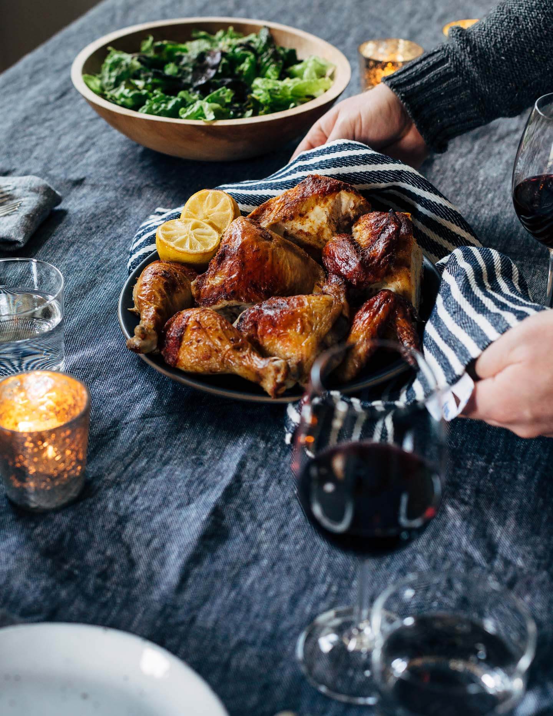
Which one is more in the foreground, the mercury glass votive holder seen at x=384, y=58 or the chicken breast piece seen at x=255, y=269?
Between the mercury glass votive holder seen at x=384, y=58 and the chicken breast piece seen at x=255, y=269, the one that comes first in depth is the chicken breast piece.
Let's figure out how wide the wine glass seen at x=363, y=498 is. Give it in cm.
For the wine glass seen at x=363, y=498, the width is 8.8cm.
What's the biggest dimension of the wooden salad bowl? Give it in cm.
The real-world length of the wooden salad bowl comes to approximately 29.5cm.
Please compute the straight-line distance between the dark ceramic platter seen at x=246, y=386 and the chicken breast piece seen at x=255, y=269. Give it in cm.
The vector from the dark ceramic platter seen at x=246, y=386 to the chicken breast piece seen at x=255, y=269 has a length of 11.2cm.
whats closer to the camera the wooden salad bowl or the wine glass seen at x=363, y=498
Between the wooden salad bowl and the wine glass seen at x=363, y=498, the one that comes first in depth is the wine glass.
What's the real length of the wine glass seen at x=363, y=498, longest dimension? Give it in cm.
Measured along its longest side, the wine glass seen at x=363, y=498 is about 23.0cm.
